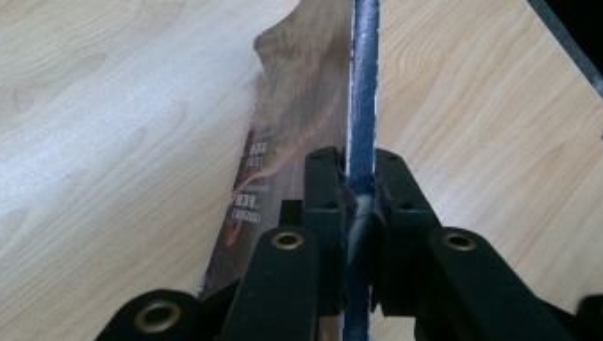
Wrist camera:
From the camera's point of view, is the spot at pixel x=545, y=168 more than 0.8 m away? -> nope
